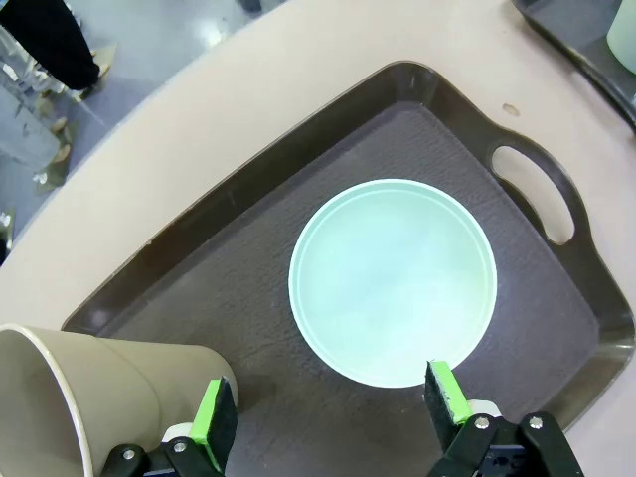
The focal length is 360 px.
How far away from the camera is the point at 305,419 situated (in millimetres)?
233

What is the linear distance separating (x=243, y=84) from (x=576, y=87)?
0.31 meters

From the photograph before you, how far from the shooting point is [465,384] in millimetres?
220

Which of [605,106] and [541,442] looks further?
[605,106]

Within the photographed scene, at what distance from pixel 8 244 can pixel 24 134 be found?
2.191 ft

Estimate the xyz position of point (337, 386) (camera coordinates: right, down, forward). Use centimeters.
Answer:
(1.4, 9.6, 23.4)

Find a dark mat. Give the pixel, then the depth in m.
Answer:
[247,288], 0.258 m

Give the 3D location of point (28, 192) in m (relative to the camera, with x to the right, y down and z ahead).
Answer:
(-1.567, -0.289, 1.496)

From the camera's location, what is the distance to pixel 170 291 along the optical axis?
26.8 centimetres

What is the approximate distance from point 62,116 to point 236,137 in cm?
203.8

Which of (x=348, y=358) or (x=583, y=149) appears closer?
(x=348, y=358)

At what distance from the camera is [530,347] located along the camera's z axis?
21.7 centimetres

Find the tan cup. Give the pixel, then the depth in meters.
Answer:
(90, 397), 0.098 meters

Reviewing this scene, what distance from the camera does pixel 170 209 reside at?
0.29 metres

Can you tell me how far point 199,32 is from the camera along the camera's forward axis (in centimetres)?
155.4

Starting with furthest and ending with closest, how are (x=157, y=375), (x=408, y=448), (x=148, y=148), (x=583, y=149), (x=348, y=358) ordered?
1. (x=148, y=148)
2. (x=583, y=149)
3. (x=408, y=448)
4. (x=348, y=358)
5. (x=157, y=375)

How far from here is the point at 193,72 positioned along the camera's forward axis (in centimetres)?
31.6

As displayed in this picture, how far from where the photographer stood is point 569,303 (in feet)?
0.71

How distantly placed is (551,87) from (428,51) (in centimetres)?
11.8

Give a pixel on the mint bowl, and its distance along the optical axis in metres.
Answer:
(394,282), 0.217 metres
